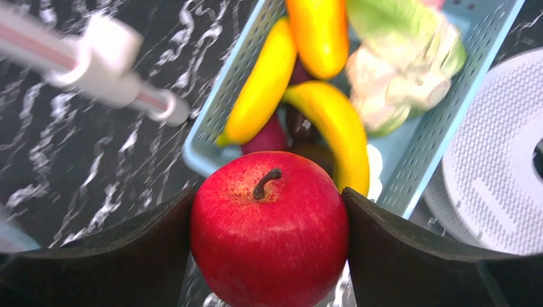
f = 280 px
Distance from camera: which is greater, pixel column 354, row 112 or pixel column 49, row 192? -> pixel column 49, row 192
Which has the larger depth value, pixel column 78, row 24 or pixel column 225, row 293? -> pixel column 78, row 24
I'm checking: pixel column 111, row 89 further than 100 millimetres from the camera? (Y/N) -> Y
Distance of pixel column 34, row 91 from the lens? Spell it out. -> four hundred three millimetres
From this vantage point, how far off is pixel column 273, row 235? Spell it out. -> one hundred three millimetres
